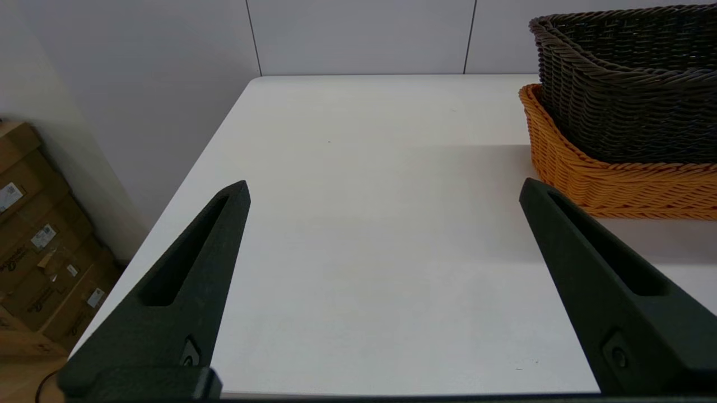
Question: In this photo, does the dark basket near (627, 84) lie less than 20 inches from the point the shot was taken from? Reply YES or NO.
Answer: YES

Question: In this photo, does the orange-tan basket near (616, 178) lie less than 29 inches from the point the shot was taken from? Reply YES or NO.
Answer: YES

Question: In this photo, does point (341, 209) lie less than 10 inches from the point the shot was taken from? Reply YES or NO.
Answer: NO

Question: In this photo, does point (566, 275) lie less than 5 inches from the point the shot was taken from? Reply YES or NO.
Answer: YES

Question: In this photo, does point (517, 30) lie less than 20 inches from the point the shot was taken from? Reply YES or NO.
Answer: NO

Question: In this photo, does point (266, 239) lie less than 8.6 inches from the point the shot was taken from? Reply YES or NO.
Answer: NO

